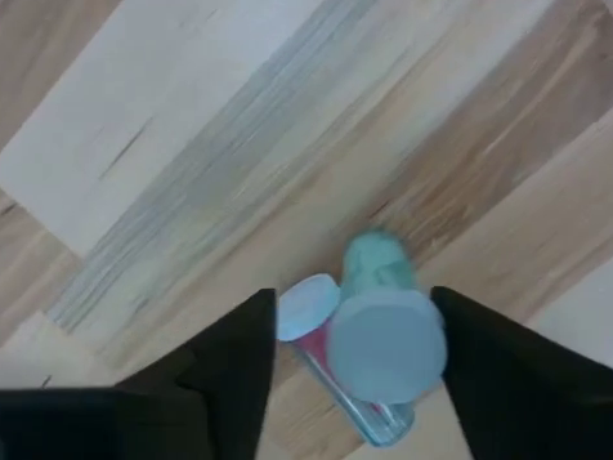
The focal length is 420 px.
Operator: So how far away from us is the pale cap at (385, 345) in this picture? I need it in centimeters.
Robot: Its depth is about 9.0 cm.
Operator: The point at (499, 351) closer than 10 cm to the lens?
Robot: yes
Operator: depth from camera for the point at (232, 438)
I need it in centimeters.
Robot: Depth: 6.8 cm.
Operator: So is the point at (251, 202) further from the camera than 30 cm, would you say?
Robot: no
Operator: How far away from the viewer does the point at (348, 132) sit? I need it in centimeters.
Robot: The camera is 14.0 cm from the point at (348, 132).
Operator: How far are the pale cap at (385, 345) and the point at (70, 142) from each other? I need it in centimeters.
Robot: Around 12.6 cm, point to point.
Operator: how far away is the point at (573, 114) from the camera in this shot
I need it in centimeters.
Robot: Roughly 13.5 cm from the viewpoint.
